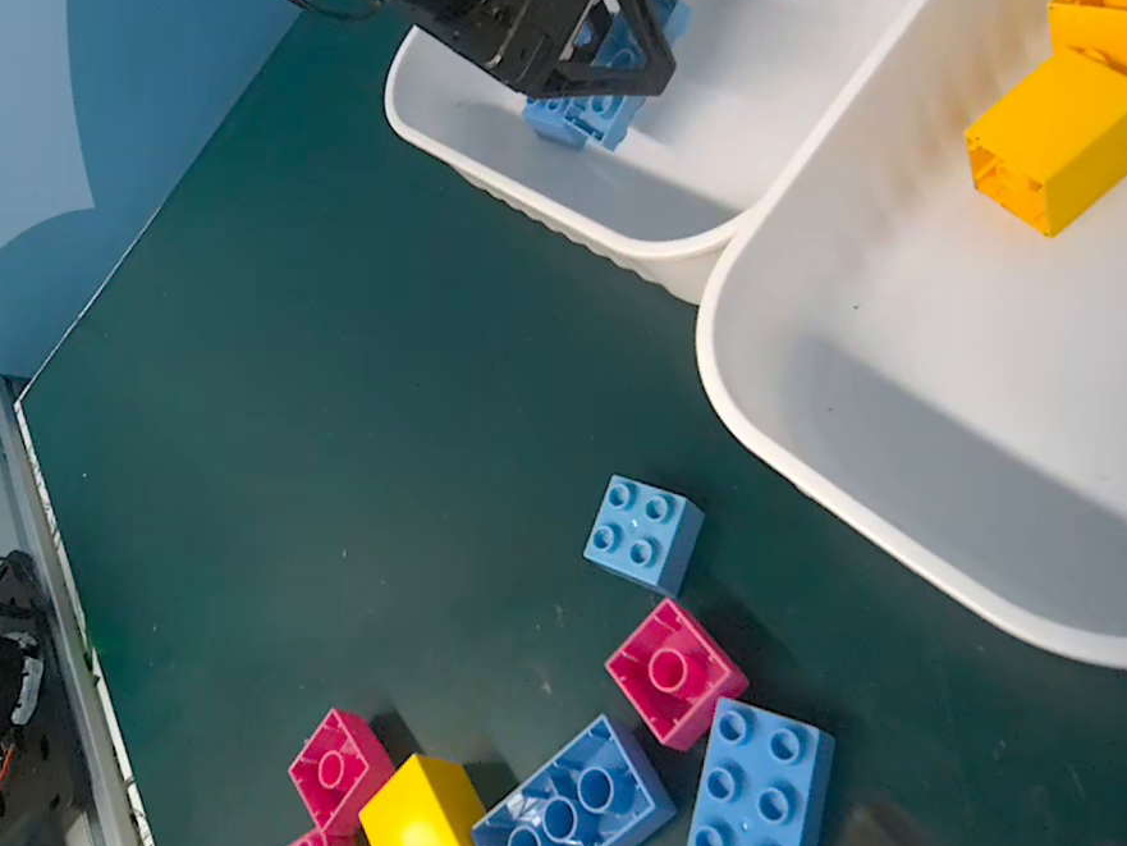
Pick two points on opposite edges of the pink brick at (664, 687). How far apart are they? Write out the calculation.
Physical span ~ 3.3 cm
Edge pixels: (639, 713), (712, 641)
Span in pixels = sqrt((712 - 639)**2 + (713 - 641)**2) = 103 px
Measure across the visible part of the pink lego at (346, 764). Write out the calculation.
Physical span ~ 4.2 cm
Edge pixels: (311, 815), (370, 731)
Span in pixels = sqrt((370 - 311)**2 + (815 - 731)**2) = 103 px
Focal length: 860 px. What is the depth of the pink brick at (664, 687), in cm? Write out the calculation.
Depth = focal length * physical span / span in pixels = 860 * 3.3 / 103 = 27.6 cm
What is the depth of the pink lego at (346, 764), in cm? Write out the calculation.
Depth = focal length * physical span / span in pixels = 860 * 4.2 / 103 = 35.1 cm
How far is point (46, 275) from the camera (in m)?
0.73
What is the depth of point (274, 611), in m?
0.44
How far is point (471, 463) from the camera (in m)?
0.40
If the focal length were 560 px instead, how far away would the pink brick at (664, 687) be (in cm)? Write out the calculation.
Depth = focal length * physical span / span in pixels = 560 * 3.3 / 103 = 17.9 cm
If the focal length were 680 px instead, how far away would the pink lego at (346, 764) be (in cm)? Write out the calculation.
Depth = focal length * physical span / span in pixels = 680 * 4.2 / 103 = 27.7 cm
